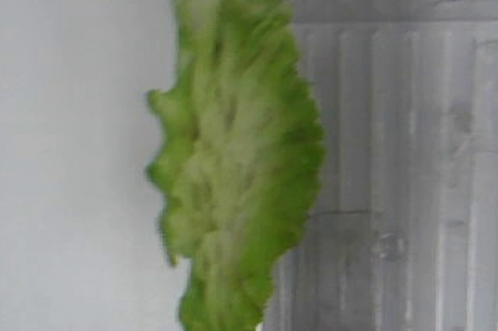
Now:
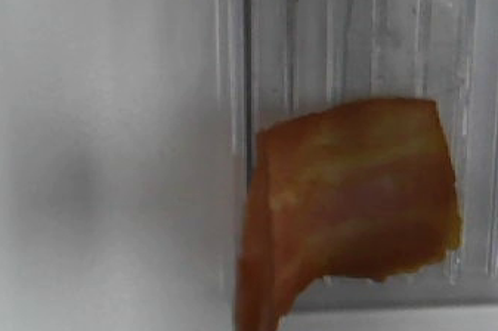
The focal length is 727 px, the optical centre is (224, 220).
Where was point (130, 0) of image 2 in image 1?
[149, 283]
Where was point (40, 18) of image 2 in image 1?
[91, 294]
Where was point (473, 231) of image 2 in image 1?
out of view
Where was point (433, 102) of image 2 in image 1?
out of view
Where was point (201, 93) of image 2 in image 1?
out of view
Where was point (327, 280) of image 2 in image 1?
out of view
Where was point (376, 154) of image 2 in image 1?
out of view
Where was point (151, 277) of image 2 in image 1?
out of view
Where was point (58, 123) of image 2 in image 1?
out of view
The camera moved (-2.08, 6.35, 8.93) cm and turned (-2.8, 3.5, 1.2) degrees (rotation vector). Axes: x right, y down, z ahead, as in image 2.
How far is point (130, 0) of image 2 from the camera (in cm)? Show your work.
Match in image 1: (149, 283)
Lens distortion: small
With the camera's turn undone = (149, 283) rotated by (2.8, -3.5, -1.2) degrees = (105, 250)
Disparity in y = 250 - 0 = 250 px
Pixels from centre = 250 - 220 = 30 px
Depth = (focal length × move down - pixels from centre × move ahead) / disparity = (727 × 6.35 - 30 × 8.93) / 250 = (4616.45 - 267.9) / 250 = 4348.55 / 250 = 17.4 cm
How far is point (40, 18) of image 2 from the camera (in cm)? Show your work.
Match in image 1: (91, 294)
Lens distortion: small
With the camera's turn undone = (91, 294) rotated by (2.8, -3.5, -1.2) degrees = (46, 262)
Disparity in y = 262 - 18 = 244 px
Pixels from centre = 262 - 220 = 42 px
Depth = (focal length × move down - pixels from centre × move ahead) / disparity = (727 × 6.35 - 42 × 8.93) / 244 = (4616.45 - 375.06) / 244 = 4241.39 / 244 = 17.4 cm
